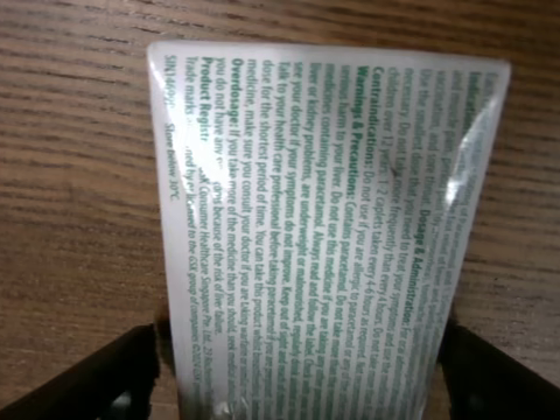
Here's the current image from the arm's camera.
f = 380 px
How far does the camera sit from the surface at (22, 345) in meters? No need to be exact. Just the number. 0.11
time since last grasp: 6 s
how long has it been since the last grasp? it's been 6 seconds since the last grasp.
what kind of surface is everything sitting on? it's a brown surface with a wood grain look.
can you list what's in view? a white pack with green and grey print, dark gripper tips, a wood-grain surface
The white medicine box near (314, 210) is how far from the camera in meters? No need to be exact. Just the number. 0.06
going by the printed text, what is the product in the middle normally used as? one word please medicine
